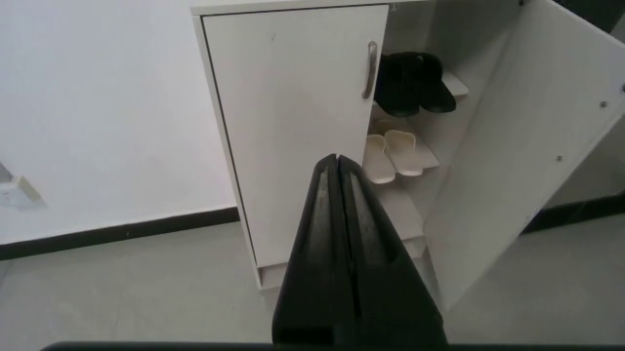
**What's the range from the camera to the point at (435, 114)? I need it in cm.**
77.3 centimetres

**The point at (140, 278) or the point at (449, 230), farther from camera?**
the point at (140, 278)

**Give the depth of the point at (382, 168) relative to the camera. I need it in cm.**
75.4 centimetres

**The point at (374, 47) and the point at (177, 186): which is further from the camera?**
the point at (177, 186)

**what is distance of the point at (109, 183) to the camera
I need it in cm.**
85.9 centimetres

